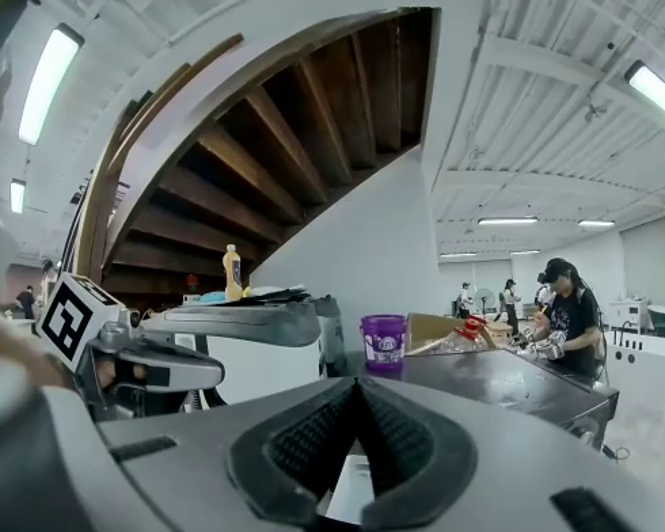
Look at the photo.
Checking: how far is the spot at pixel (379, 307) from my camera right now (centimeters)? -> 170.3 centimeters
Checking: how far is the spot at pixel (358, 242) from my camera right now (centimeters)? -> 177.5 centimeters
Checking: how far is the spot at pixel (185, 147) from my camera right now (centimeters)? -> 74.2 centimeters
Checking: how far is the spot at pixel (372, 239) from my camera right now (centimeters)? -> 176.5 centimeters
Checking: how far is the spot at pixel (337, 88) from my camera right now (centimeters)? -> 99.1 centimeters
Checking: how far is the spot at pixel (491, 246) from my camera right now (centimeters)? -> 435.7 centimeters
